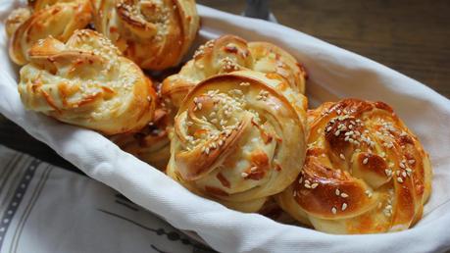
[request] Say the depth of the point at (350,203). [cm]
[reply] I'd estimate 49.3 centimetres.
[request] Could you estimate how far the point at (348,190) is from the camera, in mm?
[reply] Maybe 495 millimetres.
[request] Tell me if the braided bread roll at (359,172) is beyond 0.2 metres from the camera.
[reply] Yes
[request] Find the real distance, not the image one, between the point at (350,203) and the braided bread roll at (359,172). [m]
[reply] My estimate is 0.023 metres.
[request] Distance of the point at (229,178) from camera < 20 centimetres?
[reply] No
